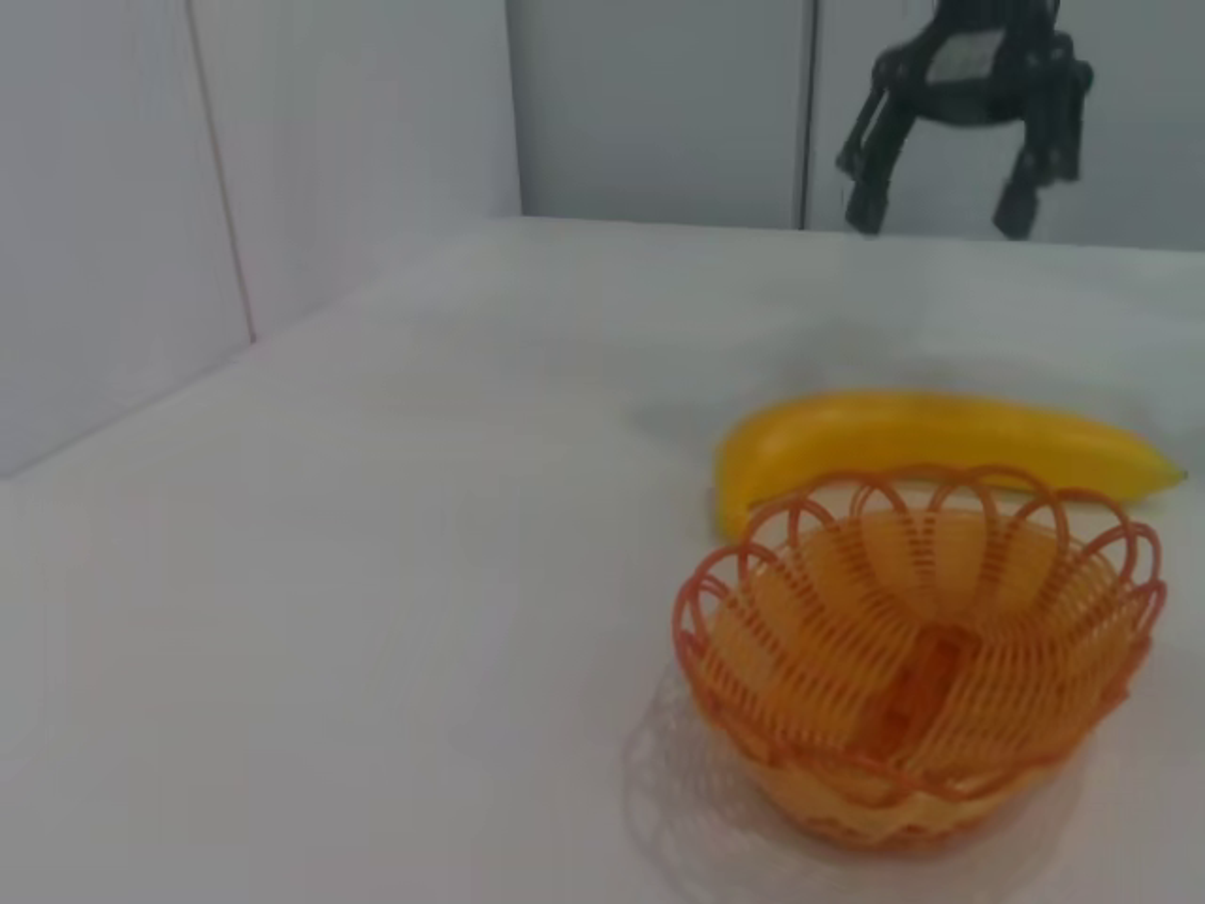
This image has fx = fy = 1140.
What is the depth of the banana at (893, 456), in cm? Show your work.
Real size ≈ 17.1 cm
Endpoints: (712, 473), (1130, 434)
Apparent size = sqrt((1130 - 712)^2 + (473 - 434)^2) = 420 px
Distance = focal length * real size / apparent size = 1140 * 17.1 / 420 = 46.4 cm
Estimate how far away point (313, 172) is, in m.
0.714
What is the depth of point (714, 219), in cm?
92.7
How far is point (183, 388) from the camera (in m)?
0.636
